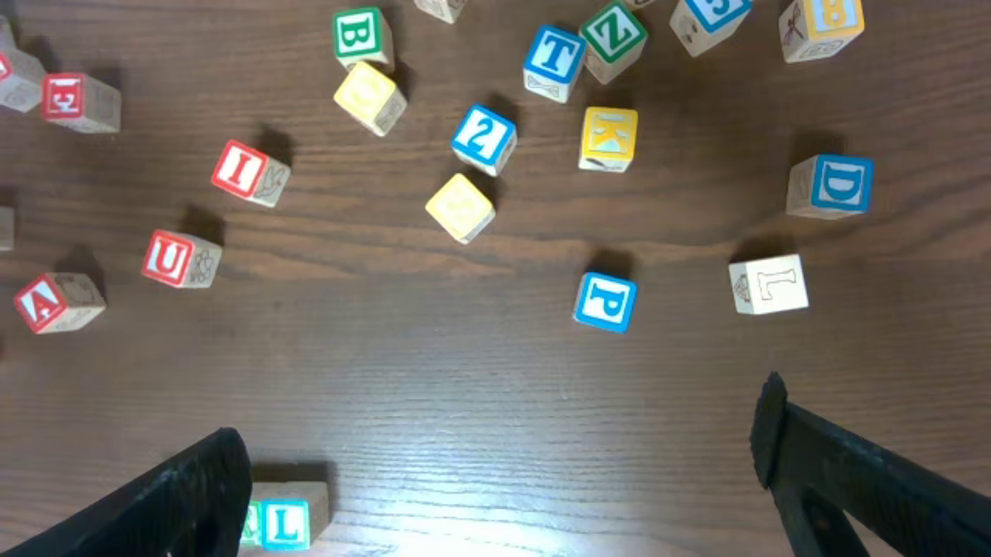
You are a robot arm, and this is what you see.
To make the block @ column 59, row 302 bump the yellow-faced cube @ column 462, row 209 by a sideways shove, should the shove go leftward or rightward, as the camera sees it? -> rightward
Would the block @ column 59, row 302 mostly fit inside a crop of the image's left half? -> yes
Printing this photo line by line beginning at the top, would the block @ column 59, row 302 start printing earlier than the yellow-faced cube @ column 462, row 209? -> no
